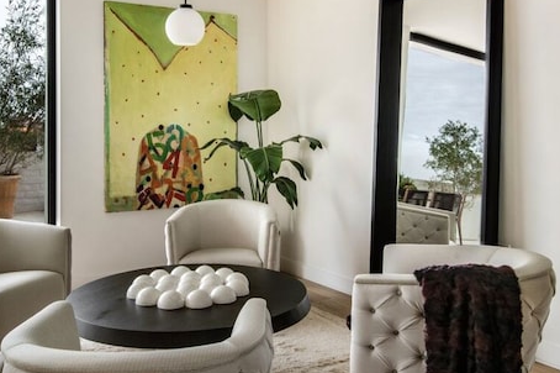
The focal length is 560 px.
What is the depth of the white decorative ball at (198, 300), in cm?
238.1
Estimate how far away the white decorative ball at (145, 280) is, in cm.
261.1
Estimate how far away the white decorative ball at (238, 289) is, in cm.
255.9
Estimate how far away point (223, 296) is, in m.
2.44
